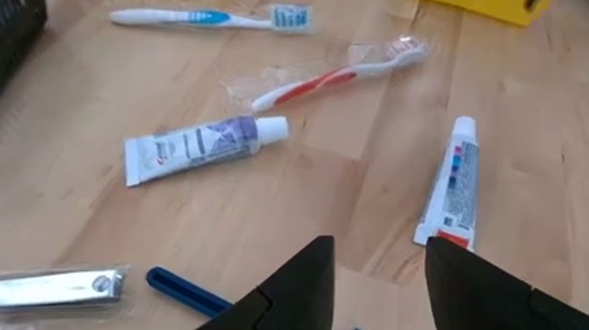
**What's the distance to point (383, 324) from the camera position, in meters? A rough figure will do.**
Approximately 0.21m.

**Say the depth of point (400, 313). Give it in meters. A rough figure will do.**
Approximately 0.22m.

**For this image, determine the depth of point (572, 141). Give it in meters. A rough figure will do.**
Approximately 0.31m.

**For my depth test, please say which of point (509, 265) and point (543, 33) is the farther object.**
Point (543, 33).

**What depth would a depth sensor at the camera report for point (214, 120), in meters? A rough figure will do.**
Approximately 0.30m.

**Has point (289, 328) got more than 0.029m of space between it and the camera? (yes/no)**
Yes.

